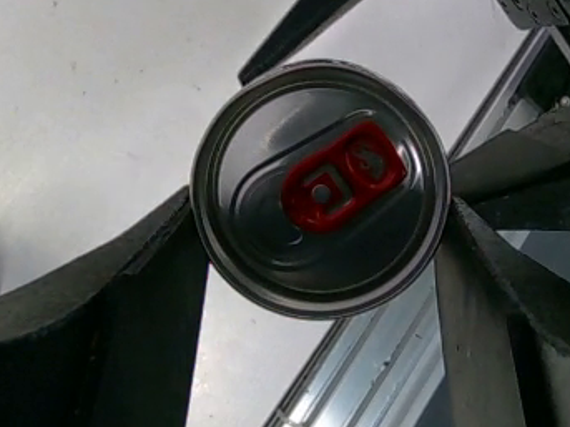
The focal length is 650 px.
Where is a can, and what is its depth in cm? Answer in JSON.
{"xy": [319, 190], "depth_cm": 12.8}
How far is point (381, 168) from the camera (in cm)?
13.0
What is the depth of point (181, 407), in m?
0.118
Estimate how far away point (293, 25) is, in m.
0.169
